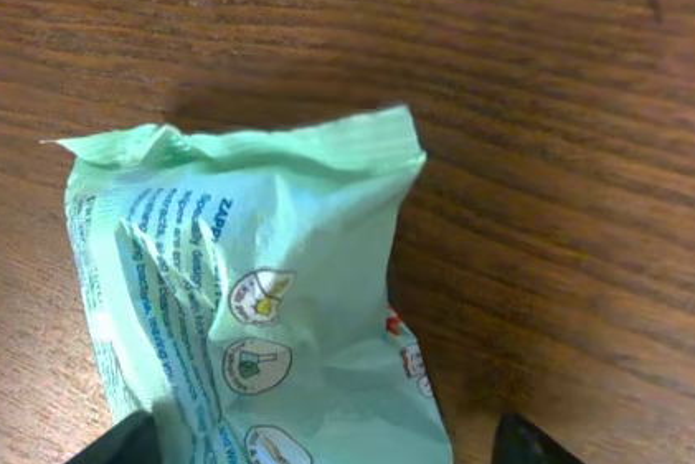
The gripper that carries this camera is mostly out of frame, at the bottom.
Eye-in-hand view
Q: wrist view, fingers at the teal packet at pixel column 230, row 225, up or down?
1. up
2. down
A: 1.
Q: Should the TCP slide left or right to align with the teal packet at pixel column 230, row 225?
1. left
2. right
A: 1.
